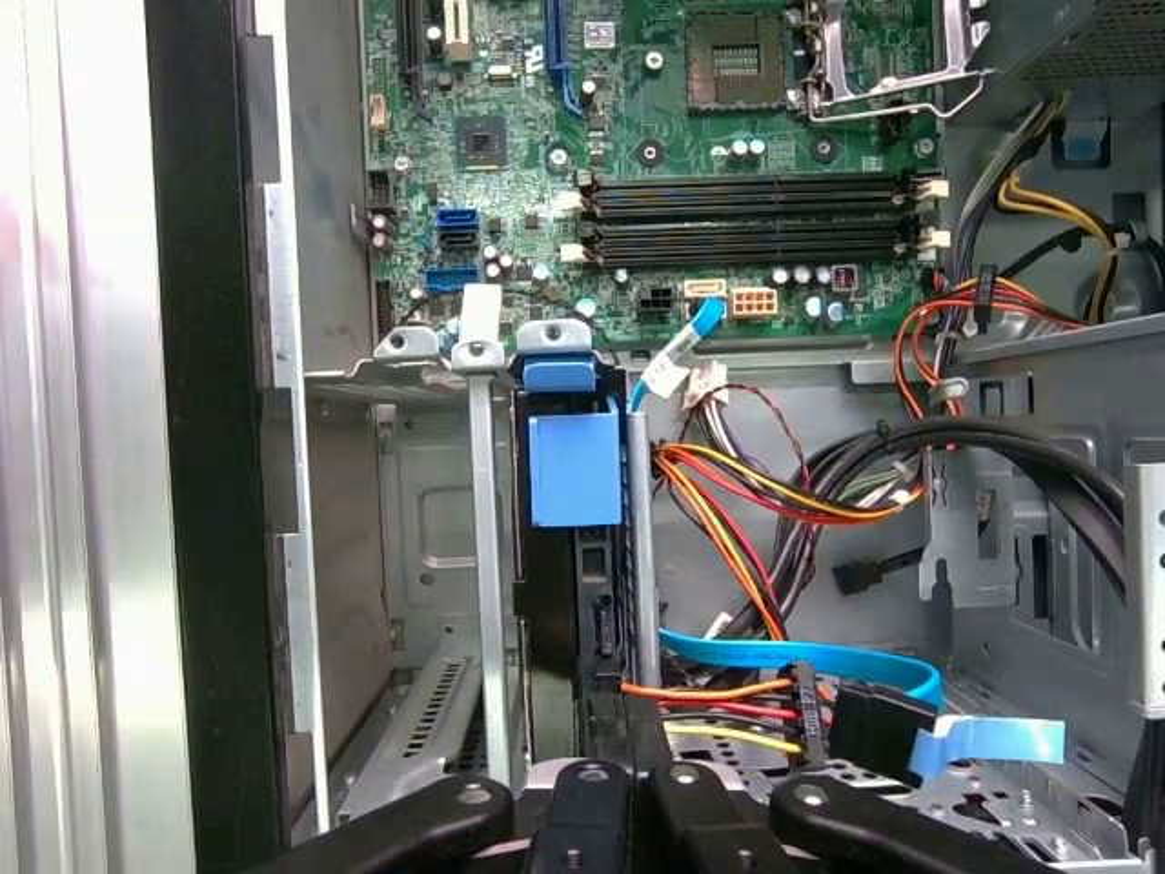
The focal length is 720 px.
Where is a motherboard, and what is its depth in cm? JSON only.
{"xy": [612, 159], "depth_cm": 30.7}
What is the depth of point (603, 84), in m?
0.30
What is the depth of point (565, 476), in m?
0.17
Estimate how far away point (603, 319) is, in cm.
30.9
